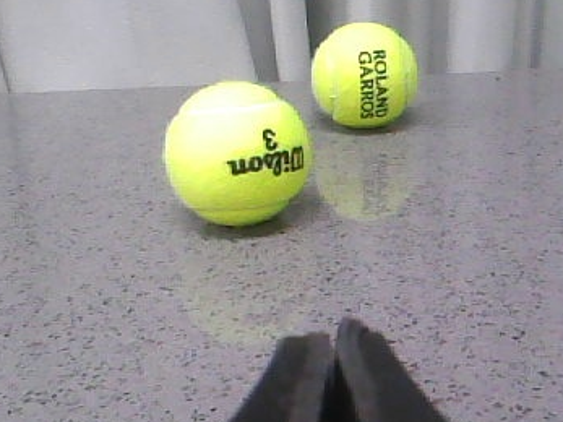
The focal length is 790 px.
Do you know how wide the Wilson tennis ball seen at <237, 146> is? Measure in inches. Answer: 2.6
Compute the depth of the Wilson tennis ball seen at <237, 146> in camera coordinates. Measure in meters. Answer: 0.346
